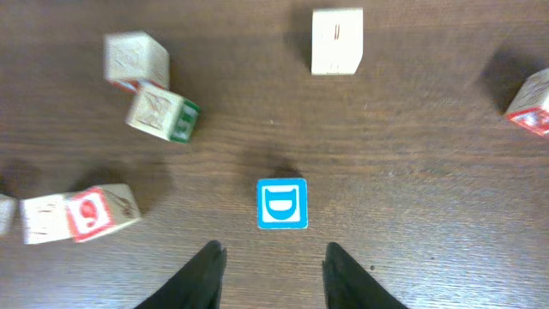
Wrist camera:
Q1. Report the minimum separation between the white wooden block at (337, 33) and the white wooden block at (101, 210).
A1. about 158 mm

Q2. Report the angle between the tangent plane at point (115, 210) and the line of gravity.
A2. about 2°

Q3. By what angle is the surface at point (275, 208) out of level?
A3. about 3°

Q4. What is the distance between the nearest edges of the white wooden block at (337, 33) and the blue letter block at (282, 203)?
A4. about 75 mm

